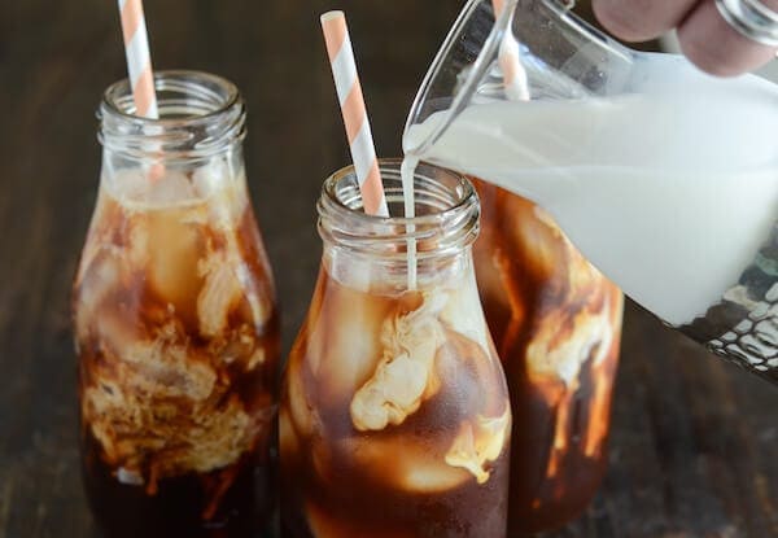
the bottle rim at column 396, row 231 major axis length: 44 mm.
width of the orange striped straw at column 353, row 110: 7 mm.
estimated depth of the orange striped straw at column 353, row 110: 559 mm.
